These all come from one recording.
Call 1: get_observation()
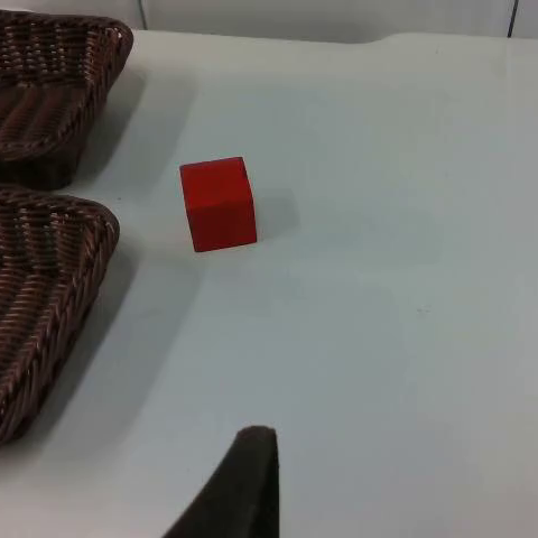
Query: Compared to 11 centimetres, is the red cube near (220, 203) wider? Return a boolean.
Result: False
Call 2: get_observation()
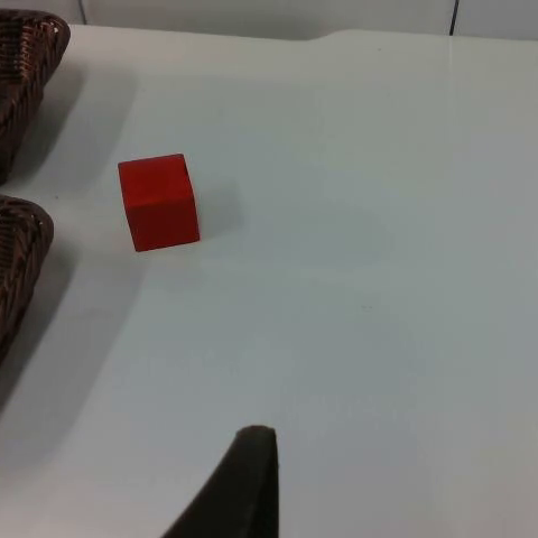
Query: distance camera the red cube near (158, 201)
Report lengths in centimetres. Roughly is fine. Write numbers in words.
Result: Forty-nine centimetres.
